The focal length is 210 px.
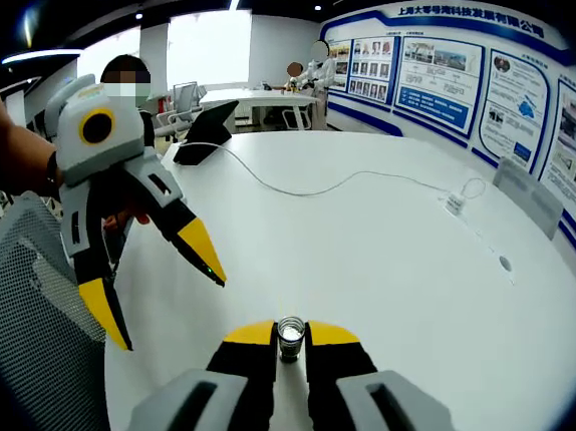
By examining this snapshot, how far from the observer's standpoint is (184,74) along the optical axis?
3.11 metres

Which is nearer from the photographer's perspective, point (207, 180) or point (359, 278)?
point (359, 278)

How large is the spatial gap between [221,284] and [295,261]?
0.12 meters

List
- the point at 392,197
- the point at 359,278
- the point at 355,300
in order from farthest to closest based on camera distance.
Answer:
the point at 392,197, the point at 359,278, the point at 355,300

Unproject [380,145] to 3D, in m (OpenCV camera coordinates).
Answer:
(0.319, -0.244, 0.656)

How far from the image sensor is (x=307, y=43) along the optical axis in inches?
133.86

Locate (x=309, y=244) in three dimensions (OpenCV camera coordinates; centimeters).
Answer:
(2.7, 3.5, 25.9)

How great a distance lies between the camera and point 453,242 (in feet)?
0.90

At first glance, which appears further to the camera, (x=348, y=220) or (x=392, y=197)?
(x=392, y=197)

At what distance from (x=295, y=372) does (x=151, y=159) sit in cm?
21.2

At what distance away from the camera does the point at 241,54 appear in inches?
127.27

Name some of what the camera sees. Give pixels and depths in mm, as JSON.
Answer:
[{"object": "coiled silver metal spring", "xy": [290, 337], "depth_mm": 106}]

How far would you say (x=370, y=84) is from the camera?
262.5 centimetres

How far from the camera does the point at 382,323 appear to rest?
0.566 ft

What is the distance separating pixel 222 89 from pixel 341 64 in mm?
2354

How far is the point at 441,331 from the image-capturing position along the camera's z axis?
0.514ft

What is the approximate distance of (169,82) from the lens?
3096mm

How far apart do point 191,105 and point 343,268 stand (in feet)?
9.60
